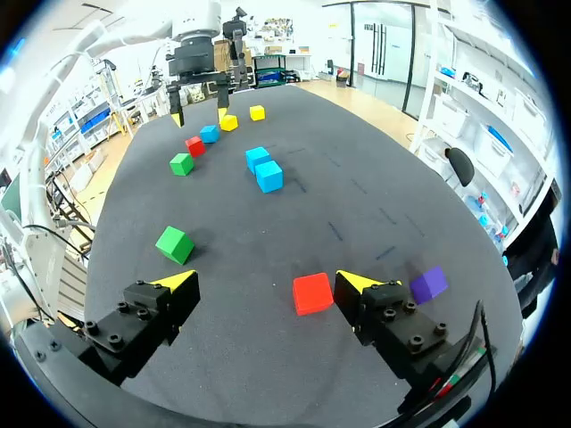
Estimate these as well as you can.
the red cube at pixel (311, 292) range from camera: 14.5 cm.
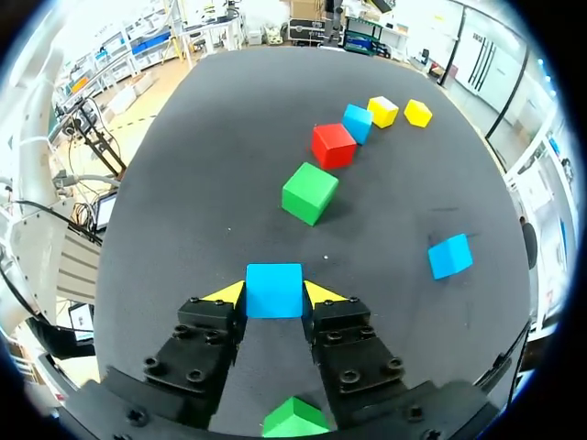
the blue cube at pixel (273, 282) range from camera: 9.7 cm.
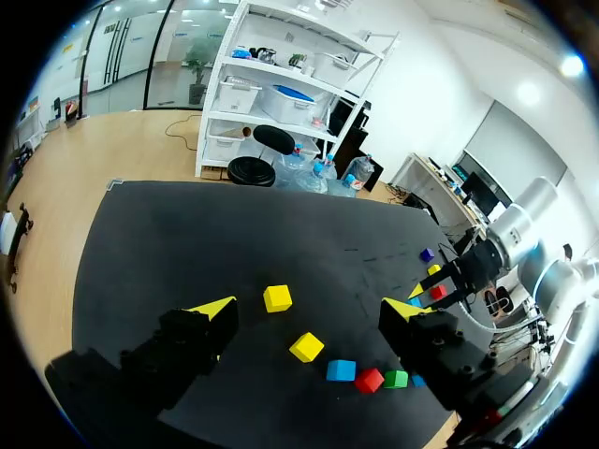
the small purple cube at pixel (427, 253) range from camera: 52.5 cm.
